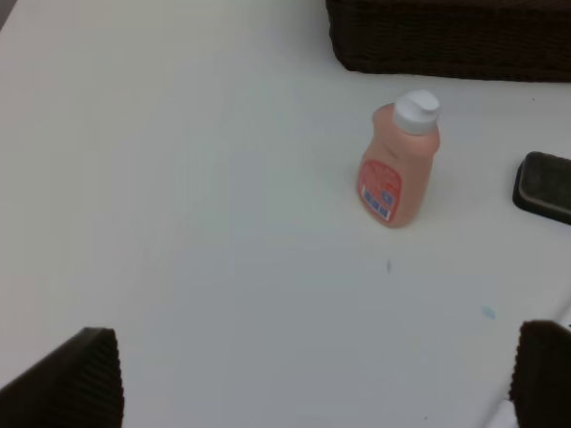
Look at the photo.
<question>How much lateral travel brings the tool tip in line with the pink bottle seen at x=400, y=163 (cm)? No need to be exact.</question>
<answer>Seen from the wrist camera, the pink bottle seen at x=400, y=163 is offset from the fingertips by 6 cm to the right.</answer>
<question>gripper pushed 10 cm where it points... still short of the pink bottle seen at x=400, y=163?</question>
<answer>yes</answer>
